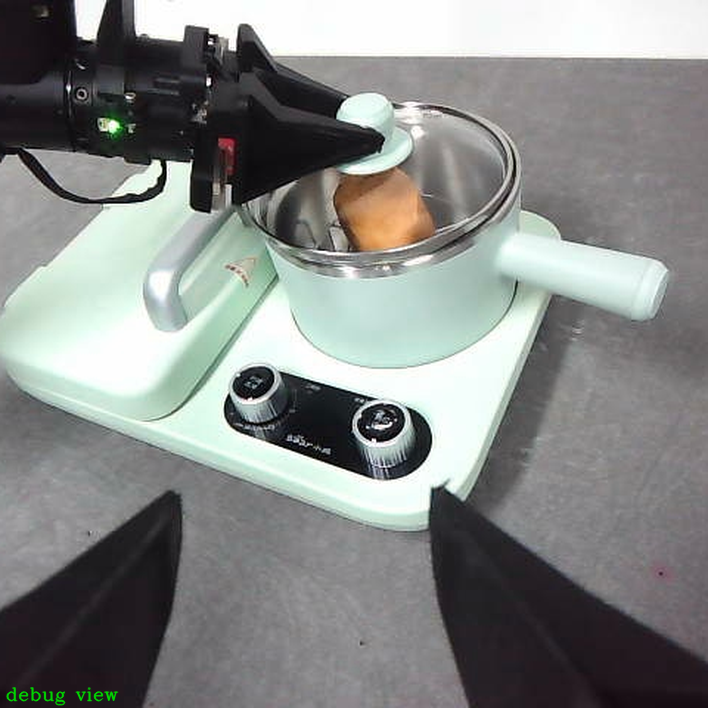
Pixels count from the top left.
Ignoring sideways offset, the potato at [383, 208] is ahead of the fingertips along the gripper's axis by twenty-eight centimetres.
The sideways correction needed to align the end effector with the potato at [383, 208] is five centimetres to the right.
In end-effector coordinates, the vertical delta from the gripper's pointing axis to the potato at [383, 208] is one centimetre up.
